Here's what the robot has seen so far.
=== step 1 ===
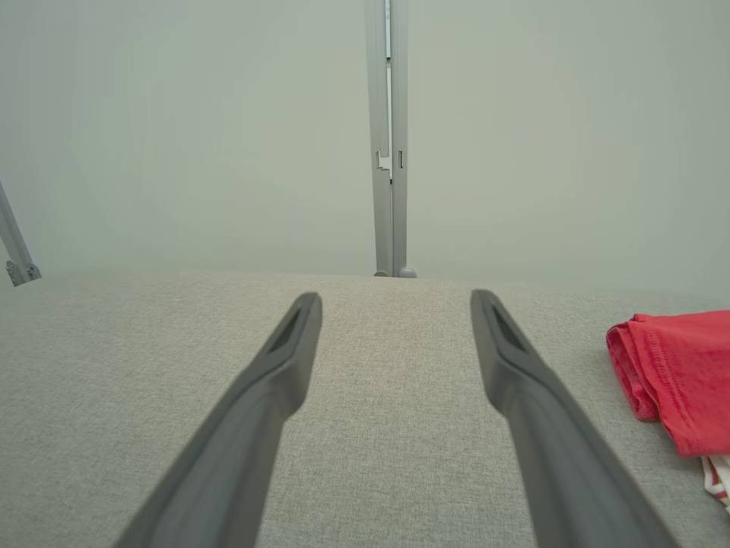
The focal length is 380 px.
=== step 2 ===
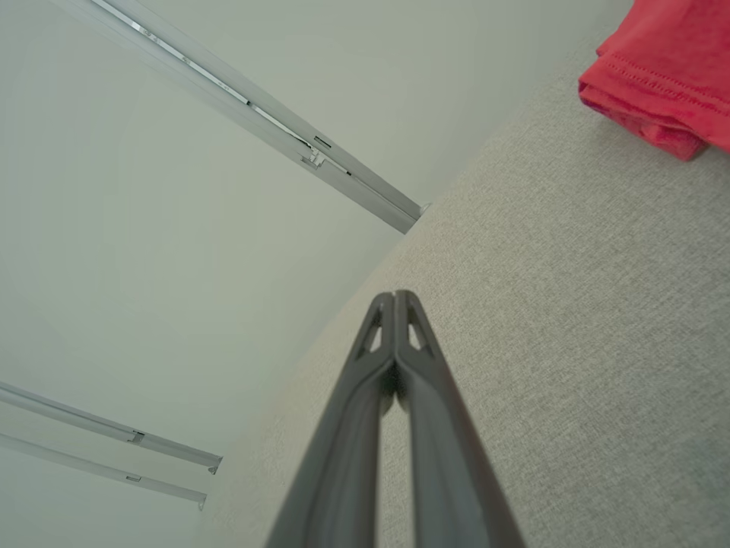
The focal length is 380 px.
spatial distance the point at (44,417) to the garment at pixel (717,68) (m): 1.485
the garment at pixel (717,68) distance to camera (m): 0.158
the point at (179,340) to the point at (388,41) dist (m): 0.855
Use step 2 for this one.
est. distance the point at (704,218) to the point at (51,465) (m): 1.365
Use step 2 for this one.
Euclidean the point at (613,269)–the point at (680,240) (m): 0.033
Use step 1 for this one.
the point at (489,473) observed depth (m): 0.242
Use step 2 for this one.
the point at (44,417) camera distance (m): 1.059
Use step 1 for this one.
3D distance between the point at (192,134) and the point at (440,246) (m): 0.607
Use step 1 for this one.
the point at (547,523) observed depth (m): 0.061
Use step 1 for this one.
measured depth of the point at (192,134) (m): 0.838
